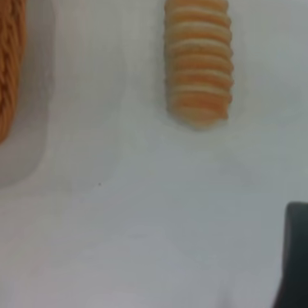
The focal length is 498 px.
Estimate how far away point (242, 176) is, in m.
0.45
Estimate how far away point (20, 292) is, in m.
0.39
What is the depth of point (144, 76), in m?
0.48
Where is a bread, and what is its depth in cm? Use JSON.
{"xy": [198, 53], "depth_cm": 44.4}
